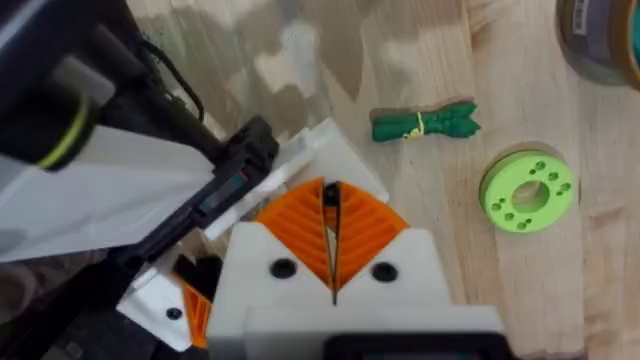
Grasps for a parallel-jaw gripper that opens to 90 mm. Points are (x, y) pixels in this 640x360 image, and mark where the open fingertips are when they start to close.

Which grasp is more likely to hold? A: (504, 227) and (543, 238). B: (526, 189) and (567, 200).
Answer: B

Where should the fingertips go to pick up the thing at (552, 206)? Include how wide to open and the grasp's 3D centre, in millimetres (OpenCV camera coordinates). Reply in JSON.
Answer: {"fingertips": [[481, 222], [518, 191]], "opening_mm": 50, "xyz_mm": [187, 35, 392]}

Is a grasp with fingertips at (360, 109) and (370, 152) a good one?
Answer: No

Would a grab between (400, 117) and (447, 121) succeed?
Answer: No

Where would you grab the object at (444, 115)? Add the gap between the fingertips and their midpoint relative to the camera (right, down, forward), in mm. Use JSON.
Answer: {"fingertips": [[419, 141], [423, 100]], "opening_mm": 41, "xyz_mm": [94, -52, 355]}

